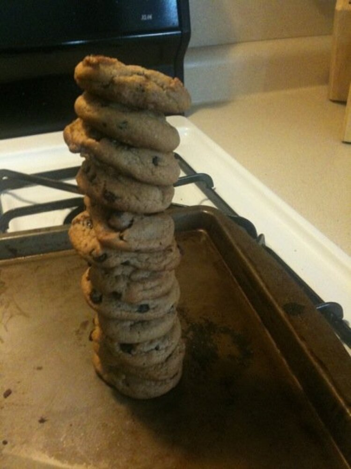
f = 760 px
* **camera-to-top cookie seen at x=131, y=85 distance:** 45 cm.
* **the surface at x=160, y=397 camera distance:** 57 cm.
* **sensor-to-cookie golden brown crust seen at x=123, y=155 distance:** 46 cm.
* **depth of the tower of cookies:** 49 cm.
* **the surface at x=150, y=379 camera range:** 56 cm.
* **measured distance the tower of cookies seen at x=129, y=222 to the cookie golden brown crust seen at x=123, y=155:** 5 cm.
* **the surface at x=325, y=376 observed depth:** 54 cm.
